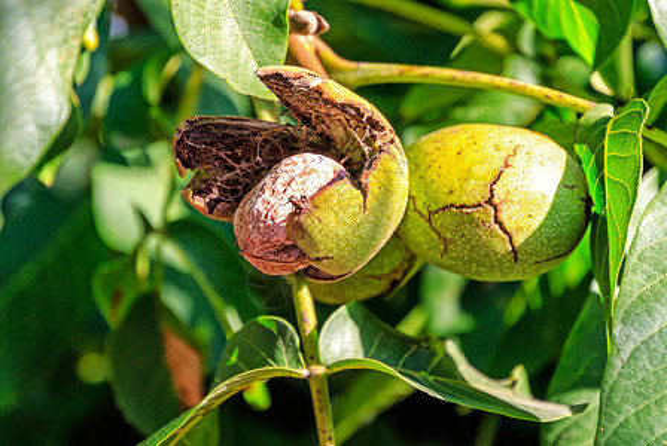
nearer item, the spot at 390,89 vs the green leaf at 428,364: green leaf at 428,364
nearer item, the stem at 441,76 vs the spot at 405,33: stem at 441,76
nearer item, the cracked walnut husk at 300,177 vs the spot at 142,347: cracked walnut husk at 300,177
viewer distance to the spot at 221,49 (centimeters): 30.2
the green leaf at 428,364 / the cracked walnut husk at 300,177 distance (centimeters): 6.8
